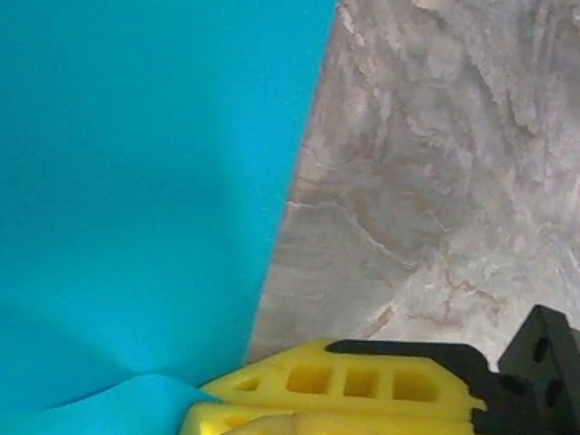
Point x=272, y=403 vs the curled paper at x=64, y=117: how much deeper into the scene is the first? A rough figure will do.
3 centimetres.
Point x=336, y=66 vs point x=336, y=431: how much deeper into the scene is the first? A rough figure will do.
8 centimetres.
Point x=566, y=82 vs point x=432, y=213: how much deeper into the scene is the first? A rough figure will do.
8 centimetres.
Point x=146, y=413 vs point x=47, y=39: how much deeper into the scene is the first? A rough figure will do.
3 centimetres.
